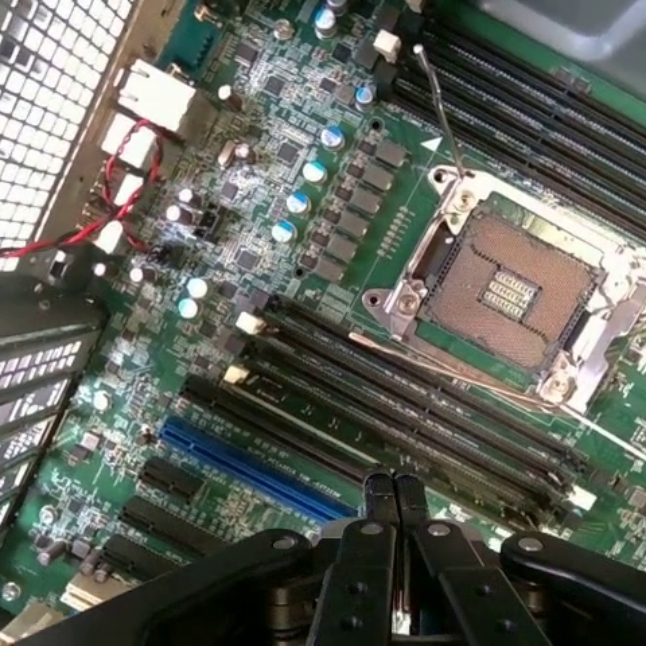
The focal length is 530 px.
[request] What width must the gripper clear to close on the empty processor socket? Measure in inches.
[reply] 2 inches
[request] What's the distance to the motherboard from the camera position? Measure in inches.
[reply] 8 inches
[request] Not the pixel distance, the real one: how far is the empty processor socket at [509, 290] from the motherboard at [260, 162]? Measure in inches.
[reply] 4 inches
